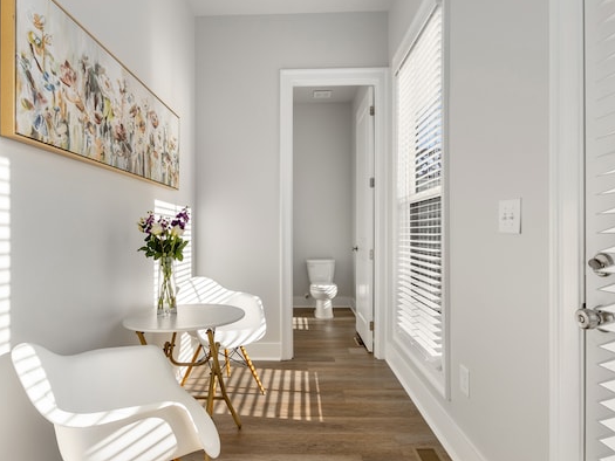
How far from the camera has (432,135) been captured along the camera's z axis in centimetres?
231

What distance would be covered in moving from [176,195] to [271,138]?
0.95 meters

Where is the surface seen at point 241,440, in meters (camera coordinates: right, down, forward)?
(-0.34, 1.07, 2.07)

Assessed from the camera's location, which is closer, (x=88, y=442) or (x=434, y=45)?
(x=88, y=442)

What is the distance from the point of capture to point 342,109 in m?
5.50

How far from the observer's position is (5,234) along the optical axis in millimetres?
1232

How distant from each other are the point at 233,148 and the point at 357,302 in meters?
2.04

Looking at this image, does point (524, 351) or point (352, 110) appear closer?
point (524, 351)

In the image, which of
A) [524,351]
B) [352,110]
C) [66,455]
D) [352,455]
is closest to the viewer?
[66,455]

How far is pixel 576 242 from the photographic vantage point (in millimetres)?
1141

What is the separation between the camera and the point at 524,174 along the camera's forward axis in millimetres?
1407

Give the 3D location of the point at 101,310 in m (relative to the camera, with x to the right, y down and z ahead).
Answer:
(-0.95, 0.37, 1.82)

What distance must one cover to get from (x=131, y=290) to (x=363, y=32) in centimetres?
273

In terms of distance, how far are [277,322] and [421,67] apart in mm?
2192

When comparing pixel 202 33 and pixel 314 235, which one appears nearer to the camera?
pixel 202 33

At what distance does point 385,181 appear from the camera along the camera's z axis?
11.0 ft

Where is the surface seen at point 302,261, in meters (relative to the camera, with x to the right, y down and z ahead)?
(-0.07, 0.42, 5.55)

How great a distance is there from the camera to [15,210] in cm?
128

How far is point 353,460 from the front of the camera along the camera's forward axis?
192 cm

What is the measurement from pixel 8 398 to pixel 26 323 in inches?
9.3

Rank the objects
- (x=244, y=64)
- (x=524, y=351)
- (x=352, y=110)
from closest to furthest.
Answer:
(x=524, y=351) → (x=244, y=64) → (x=352, y=110)

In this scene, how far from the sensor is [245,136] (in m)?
3.36

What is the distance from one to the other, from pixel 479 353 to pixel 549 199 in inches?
30.7
